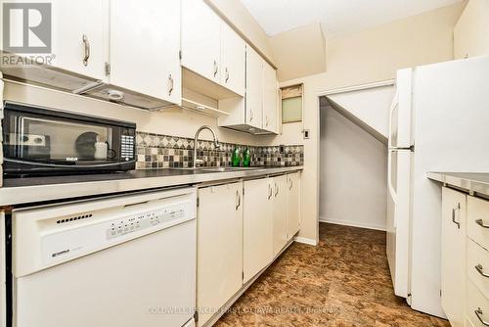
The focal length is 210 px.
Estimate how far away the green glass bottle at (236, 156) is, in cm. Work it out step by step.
Edges: (236, 147), (236, 166)
Real size: about 23.8 cm
Apparent size = 166 - 147 = 19 px
Depth = focal length * real size / apparent size = 210 * 23.8 / 19 = 263.1 cm
